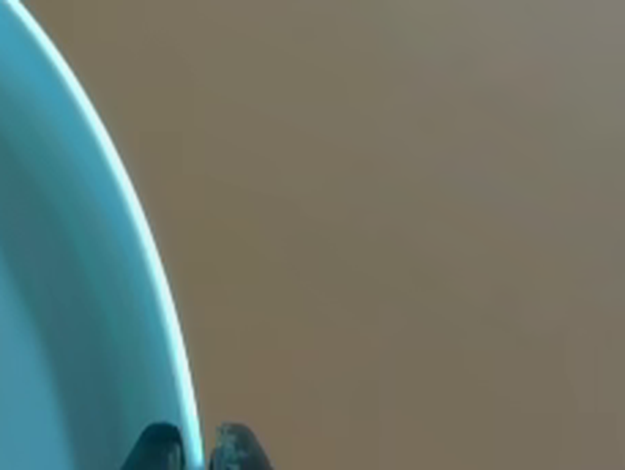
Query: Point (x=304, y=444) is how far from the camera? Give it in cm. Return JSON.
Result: {"estimate_cm": 48.3}
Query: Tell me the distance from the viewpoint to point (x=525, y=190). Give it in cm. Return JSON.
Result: {"estimate_cm": 46.5}
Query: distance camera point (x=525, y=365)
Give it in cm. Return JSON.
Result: {"estimate_cm": 46.6}
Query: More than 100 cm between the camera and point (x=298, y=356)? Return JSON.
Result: {"estimate": false}
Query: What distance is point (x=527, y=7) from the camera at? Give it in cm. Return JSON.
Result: {"estimate_cm": 46.2}
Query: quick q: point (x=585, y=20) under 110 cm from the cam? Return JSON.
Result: {"estimate": true}
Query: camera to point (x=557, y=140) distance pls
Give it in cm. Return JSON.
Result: {"estimate_cm": 46.1}
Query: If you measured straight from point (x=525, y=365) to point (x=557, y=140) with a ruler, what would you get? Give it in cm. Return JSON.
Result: {"estimate_cm": 11.3}
